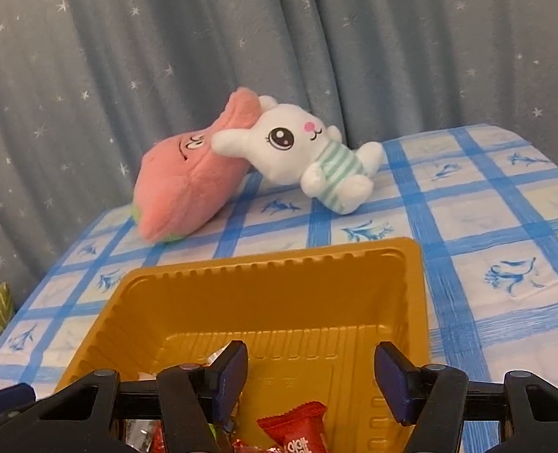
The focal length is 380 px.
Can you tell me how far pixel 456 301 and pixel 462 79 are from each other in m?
0.50

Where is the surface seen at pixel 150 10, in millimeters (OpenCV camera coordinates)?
(-240, -398, 605)

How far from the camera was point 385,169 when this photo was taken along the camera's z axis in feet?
1.76

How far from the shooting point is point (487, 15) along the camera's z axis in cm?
54.3

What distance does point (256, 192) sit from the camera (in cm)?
59.9

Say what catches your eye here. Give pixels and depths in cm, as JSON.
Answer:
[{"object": "pink plush", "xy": [188, 189], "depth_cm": 47.4}, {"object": "orange plastic tray", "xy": [271, 292], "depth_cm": 31.1}, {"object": "red packet", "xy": [299, 430], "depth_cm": 20.8}, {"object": "white bunny plush", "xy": [302, 158], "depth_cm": 42.5}]

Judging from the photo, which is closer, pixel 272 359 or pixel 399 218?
pixel 272 359

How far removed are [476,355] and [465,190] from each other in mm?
248

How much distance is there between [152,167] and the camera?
496mm

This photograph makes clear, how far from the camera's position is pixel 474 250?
336 mm

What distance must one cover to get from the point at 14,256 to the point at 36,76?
1.858 feet

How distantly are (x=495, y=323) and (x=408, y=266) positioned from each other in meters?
0.09

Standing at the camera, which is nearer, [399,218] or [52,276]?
[399,218]

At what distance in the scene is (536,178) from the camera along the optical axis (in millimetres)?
405

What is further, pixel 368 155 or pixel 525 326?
pixel 368 155

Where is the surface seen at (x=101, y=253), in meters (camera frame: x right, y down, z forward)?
(-0.291, 0.039, 0.589)

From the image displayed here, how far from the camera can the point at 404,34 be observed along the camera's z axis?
0.55 metres

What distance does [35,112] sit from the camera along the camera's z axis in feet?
2.32
